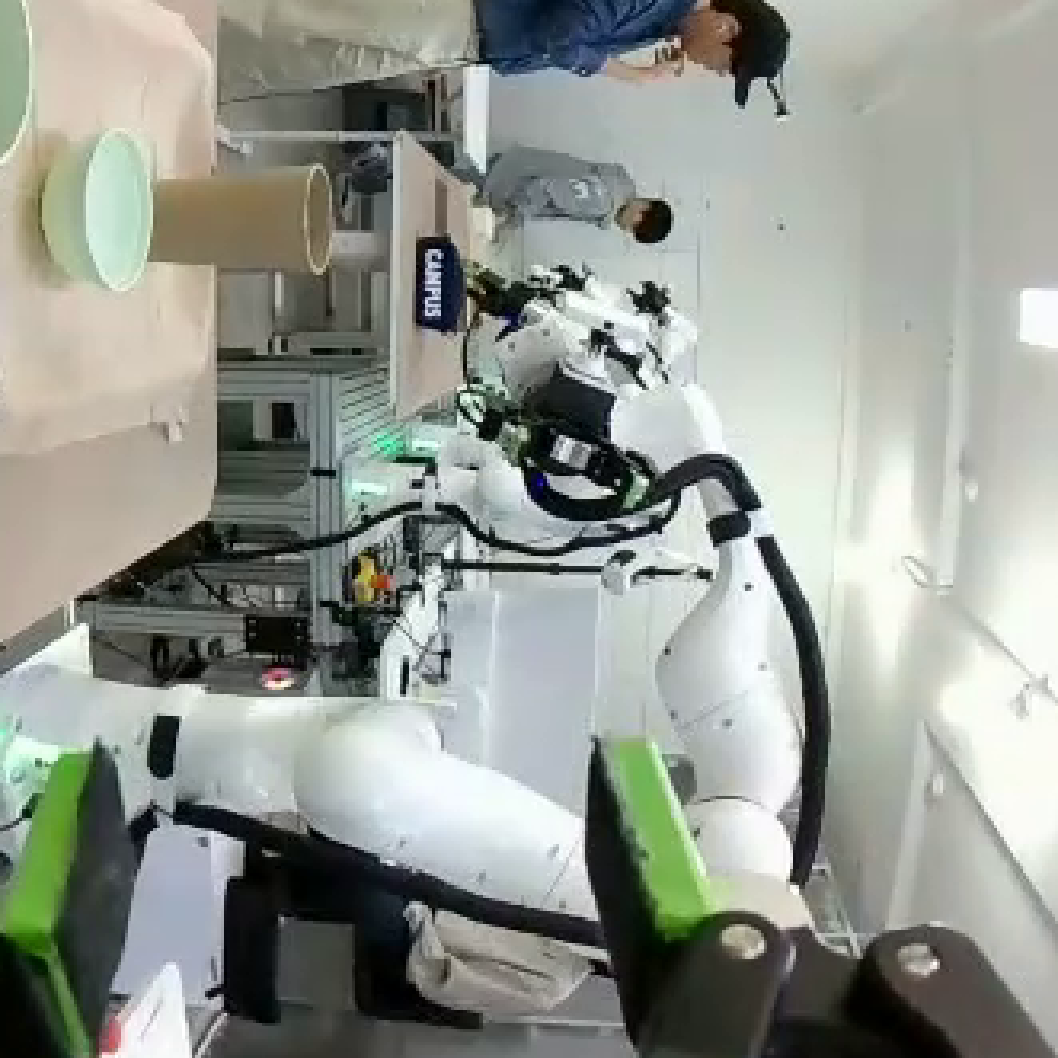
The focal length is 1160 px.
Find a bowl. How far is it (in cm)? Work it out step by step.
Location: (100, 180)
Opposite edges: (97, 139), (97, 286)
Size in pixels = 286 − 139 = 147 px
Actual size ≈ 10.0 cm
Depth = focal length × actual size ÷ size in pixels = 1160 × 10.0 ÷ 147 = 78.9 cm
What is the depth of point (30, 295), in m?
0.747
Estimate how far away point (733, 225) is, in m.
5.410
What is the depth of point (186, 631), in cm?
260.1
